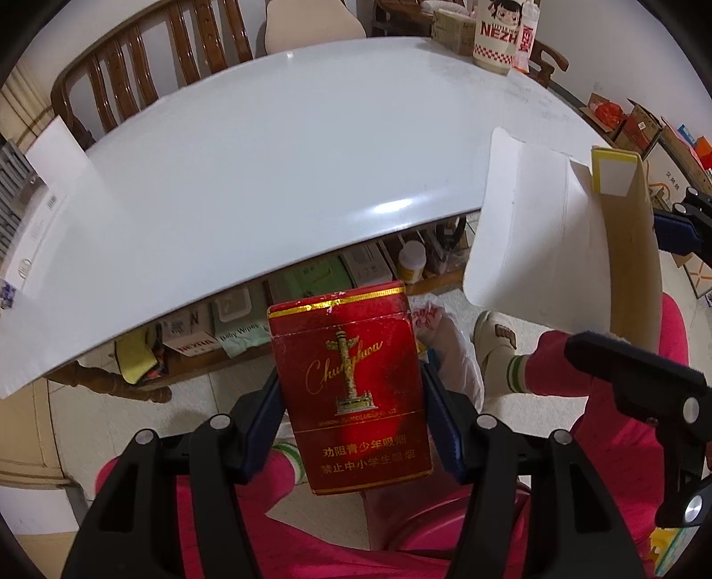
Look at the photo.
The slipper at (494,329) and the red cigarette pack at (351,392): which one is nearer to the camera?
The red cigarette pack.

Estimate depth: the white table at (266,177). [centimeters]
About 18.7 cm.

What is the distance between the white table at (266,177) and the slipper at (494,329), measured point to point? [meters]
About 0.592 m.

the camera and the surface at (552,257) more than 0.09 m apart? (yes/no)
No.

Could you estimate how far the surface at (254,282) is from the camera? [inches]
About 6.5 in.

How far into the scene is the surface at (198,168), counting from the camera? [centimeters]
About 20.0 cm.

